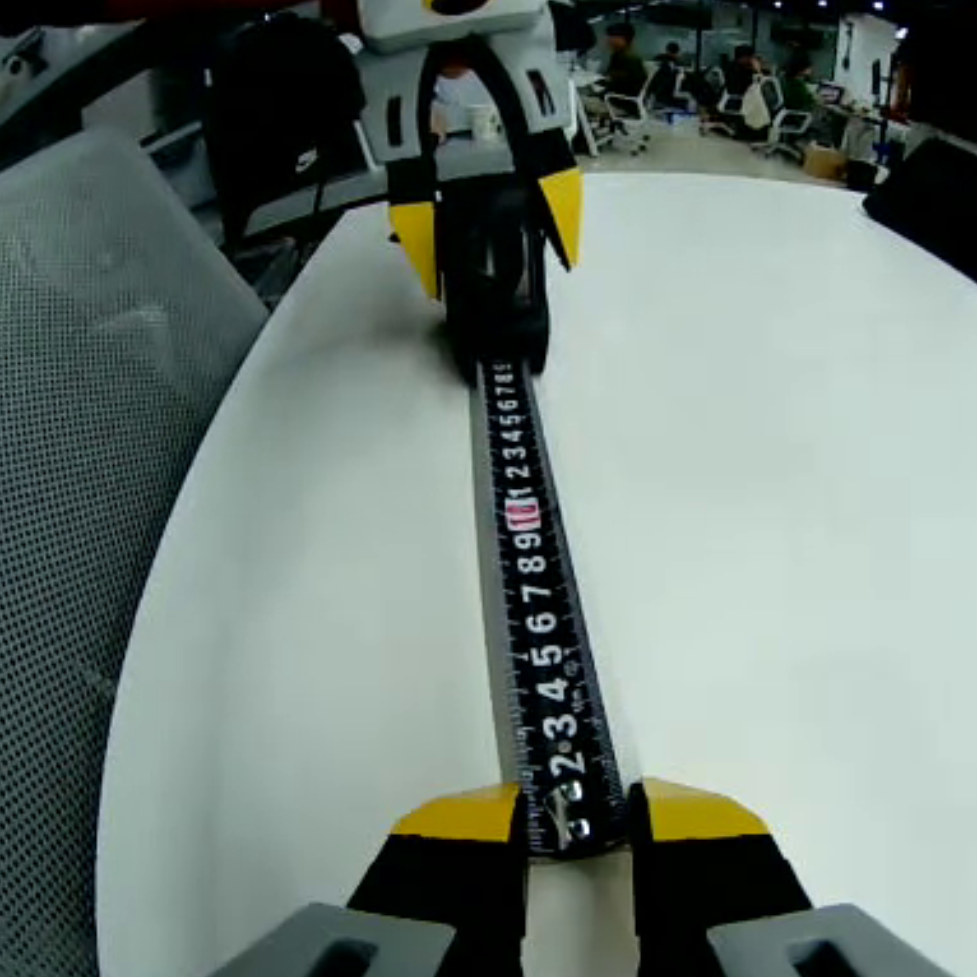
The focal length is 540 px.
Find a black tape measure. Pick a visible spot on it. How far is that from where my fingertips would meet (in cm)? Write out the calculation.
Where the fingertips would meet: at (579, 779), depth ≈ 12.5 cm
Black tape measure: at (539, 633), depth ≈ 14.5 cm
Forward = object depth - fingertip depth = 14.5 - 12.5 = 2.0 cm
Right of the fingertips ≈ -1.1 cm
Down from the fingertips ≈ -3.4 cm
Straight-line distance = sqrt(forward^2 + right^2 + down^2) = sqrt(2.0^2 + (-1.1)^2 + (-3.4)^2) = 4.1 cm
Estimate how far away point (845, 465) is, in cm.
20.0
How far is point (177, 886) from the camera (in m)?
0.101
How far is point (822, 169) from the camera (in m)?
3.264
